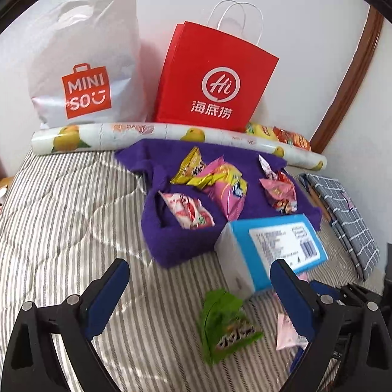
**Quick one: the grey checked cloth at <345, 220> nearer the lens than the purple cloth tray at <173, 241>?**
no

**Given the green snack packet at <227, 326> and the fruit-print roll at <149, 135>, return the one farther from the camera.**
fruit-print roll

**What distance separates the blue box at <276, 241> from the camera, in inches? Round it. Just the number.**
8

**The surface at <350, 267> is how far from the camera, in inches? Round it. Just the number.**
12

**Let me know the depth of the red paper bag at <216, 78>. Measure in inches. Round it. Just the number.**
13

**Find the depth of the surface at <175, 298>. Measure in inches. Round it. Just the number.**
7

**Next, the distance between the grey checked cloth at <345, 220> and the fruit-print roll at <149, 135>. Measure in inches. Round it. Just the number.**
20

